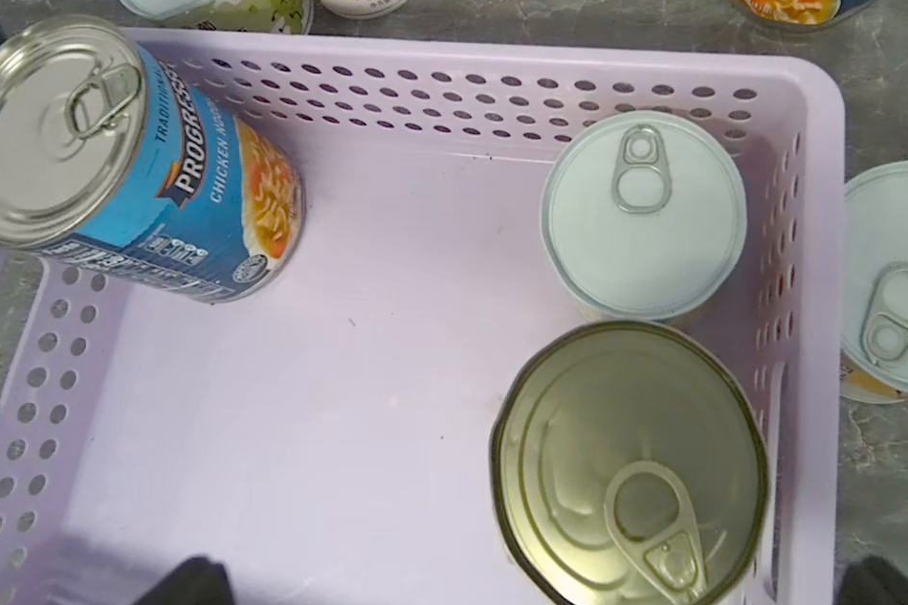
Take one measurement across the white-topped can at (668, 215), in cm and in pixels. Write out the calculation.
Actual span ≈ 7.3 cm
Opposite edges: (542, 215), (745, 215)
Apparent span = 745 − 542 = 203 px
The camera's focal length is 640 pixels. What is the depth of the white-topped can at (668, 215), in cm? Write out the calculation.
Depth = focal length × actual span / apparent span = 640 × 7.3 / 203 = 23.0 cm
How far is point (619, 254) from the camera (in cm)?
23.2
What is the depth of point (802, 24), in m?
0.30
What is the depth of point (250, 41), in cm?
26.3
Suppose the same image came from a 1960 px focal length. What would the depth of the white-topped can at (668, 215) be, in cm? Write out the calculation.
Depth = focal length × actual span / apparent span = 1960 × 7.3 / 203 = 70.5 cm
